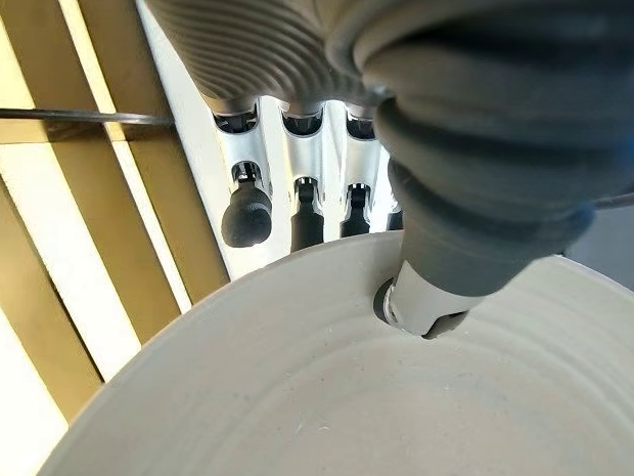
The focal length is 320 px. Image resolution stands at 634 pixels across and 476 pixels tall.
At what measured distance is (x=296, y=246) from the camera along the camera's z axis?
150mm

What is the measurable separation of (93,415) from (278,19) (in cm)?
10.0

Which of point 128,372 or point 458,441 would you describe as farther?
point 458,441

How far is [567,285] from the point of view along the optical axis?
11.0 cm

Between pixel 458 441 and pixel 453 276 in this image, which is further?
pixel 458 441

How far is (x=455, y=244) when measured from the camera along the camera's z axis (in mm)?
65

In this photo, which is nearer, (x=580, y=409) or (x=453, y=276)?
(x=453, y=276)

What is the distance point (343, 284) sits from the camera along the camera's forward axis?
106 mm

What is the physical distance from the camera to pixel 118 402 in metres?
0.079

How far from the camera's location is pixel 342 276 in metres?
0.106

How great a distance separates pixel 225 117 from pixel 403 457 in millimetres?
138

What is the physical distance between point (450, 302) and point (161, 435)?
3.36 inches

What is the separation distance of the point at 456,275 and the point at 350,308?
46 millimetres

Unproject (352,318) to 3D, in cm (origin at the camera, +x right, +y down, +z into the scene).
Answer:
(1.3, 2.9, 11.3)

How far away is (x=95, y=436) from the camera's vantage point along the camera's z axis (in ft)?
0.245

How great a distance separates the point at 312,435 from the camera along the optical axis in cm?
10.8

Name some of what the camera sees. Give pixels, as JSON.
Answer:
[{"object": "plate", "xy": [347, 405]}]

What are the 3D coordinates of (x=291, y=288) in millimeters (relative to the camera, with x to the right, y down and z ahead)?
(-8, 16, 101)
